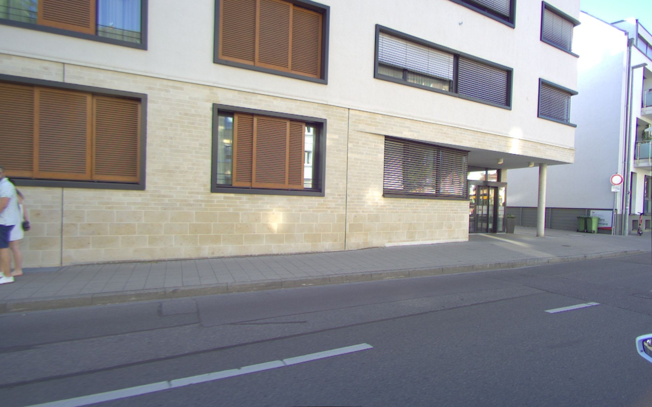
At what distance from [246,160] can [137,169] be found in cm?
251

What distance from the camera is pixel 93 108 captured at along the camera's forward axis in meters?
7.29

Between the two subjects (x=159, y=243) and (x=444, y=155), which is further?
(x=444, y=155)

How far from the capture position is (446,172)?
12239 mm

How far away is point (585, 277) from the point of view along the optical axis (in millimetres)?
7335

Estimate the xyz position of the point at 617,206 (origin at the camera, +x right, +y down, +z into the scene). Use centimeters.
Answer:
(1588, 2, 1838)

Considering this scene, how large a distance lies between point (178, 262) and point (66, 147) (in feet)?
10.7

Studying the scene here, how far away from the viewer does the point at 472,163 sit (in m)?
17.4

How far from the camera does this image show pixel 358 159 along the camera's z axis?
987 centimetres

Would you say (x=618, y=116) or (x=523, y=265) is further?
(x=618, y=116)

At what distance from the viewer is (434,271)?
7922 millimetres

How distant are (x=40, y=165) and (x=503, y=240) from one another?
46.6ft

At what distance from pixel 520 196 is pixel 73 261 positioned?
1038 inches

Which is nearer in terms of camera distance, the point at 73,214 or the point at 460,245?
the point at 73,214

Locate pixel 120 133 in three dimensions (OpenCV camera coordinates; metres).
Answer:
(-4.70, -1.57, 7.53)

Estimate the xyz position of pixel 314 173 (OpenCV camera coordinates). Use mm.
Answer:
(-395, -886, 9599)

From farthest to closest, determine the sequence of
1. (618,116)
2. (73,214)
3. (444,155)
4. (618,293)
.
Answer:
(618,116) → (444,155) → (73,214) → (618,293)

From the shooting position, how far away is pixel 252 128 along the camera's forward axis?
865 centimetres

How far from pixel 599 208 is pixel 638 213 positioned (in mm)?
4522

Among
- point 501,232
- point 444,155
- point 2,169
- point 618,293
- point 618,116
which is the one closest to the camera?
point 2,169

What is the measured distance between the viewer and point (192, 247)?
797 centimetres

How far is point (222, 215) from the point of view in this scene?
8230 mm

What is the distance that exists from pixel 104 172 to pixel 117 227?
1.22 m
